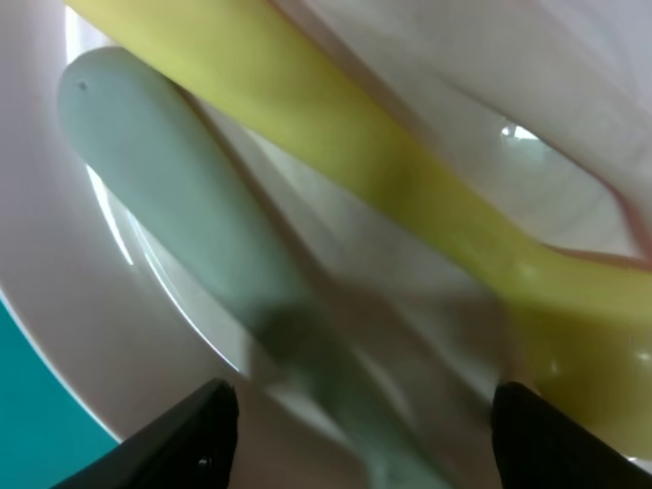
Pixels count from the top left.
* **the surface at (462,169) depth value:** 7.9 cm
* **the surface at (458,22) depth (from camera):** 7.3 cm
* **true distance the surface at (11,106) to the surface at (458,22):** 8.0 cm
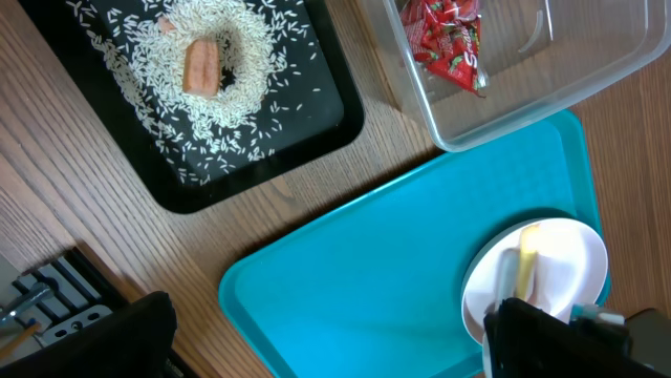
* **the surface at (340,39) depth value:** 29.3 cm
* **the surface at (169,186) depth (from camera):** 30.3 cm
* **true distance the surface at (544,210) to the surface at (45,206):** 50.5 cm
